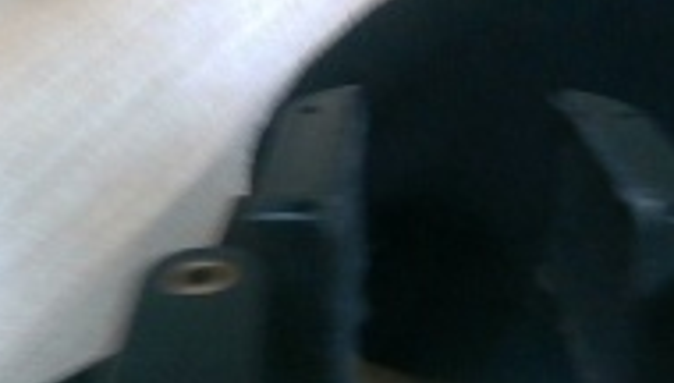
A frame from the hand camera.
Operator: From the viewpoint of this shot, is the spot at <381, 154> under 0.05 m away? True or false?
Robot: false
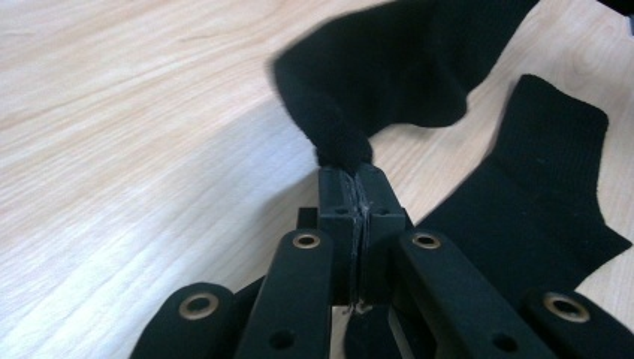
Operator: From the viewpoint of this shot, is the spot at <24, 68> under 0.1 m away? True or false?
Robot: false
